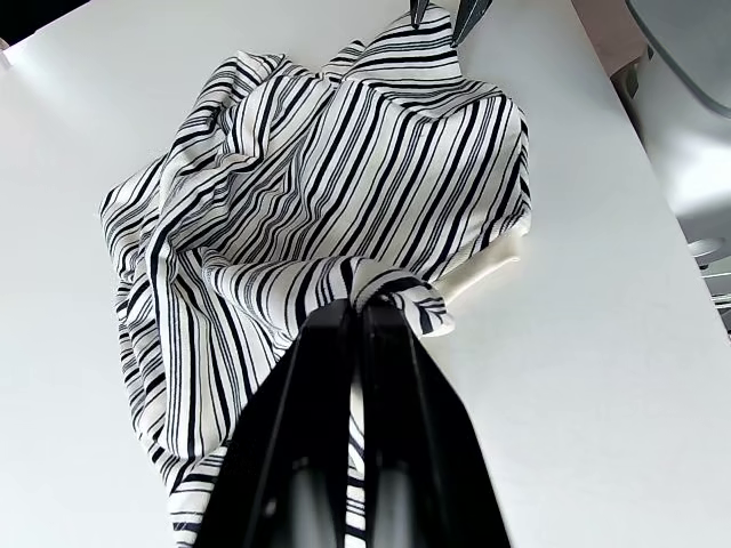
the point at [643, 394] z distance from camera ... 15 cm
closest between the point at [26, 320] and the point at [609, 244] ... the point at [609, 244]
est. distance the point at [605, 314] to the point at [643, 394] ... 4 cm
